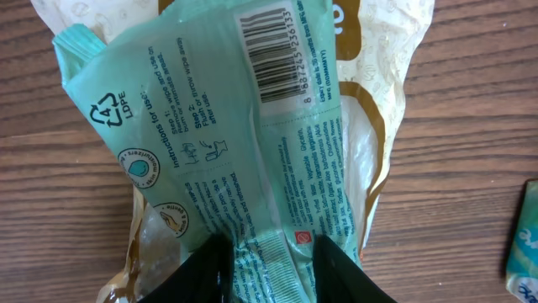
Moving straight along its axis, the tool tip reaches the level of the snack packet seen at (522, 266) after 0.042 m.
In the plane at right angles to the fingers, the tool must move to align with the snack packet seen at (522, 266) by 0.148 m right and 0.057 m down.
